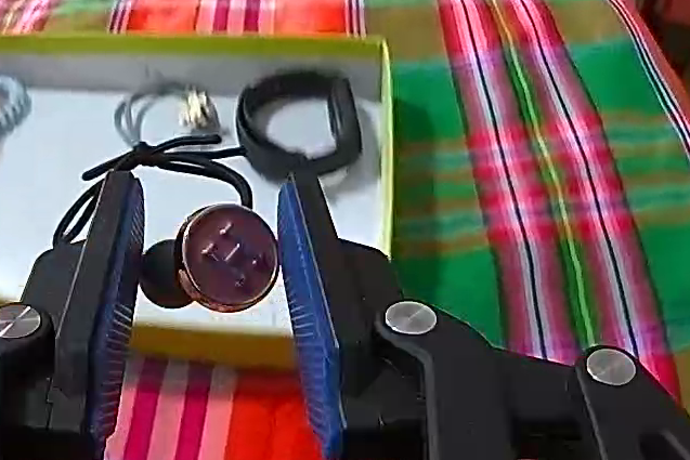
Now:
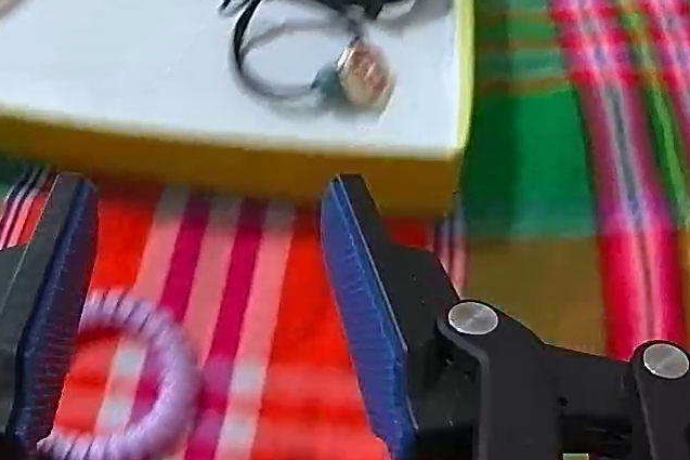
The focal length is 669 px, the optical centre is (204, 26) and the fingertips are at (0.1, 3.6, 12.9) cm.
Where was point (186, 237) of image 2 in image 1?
[143, 401]
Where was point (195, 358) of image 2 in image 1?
out of view
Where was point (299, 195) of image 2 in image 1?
[239, 360]
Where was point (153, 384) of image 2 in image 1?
out of view
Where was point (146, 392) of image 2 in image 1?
out of view
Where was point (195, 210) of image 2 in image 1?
[149, 377]
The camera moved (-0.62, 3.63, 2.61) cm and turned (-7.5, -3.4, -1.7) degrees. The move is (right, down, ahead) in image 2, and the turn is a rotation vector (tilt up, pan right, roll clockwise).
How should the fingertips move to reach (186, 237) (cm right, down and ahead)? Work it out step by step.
Match in image 1: (143, 401)
Lens distortion: too large to triangulate
Depth by eye: about 19.6 cm
Right of the camera: about -0.5 cm
Down from the camera: about 6.4 cm
From the fingertips = (right, down, depth) - fingertips = (-0.5, 6.4, 19.6) - (0.1, 3.6, 12.9) = (-0.6, 2.8, 6.7) cm
If I closed now, would that point be between the fingertips? no
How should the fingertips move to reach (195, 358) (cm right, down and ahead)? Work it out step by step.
Match in image 1: out of view, so can't triangulate
Depth by eye: about 16.8 cm
Right of the camera: about -0.3 cm
Down from the camera: about 9.2 cm
From the fingertips = (right, down, depth) - fingertips = (-0.3, 9.2, 16.8) - (0.1, 3.6, 12.9) = (-0.4, 5.6, 3.9) cm
If I closed now, would that point be between the fingertips? no
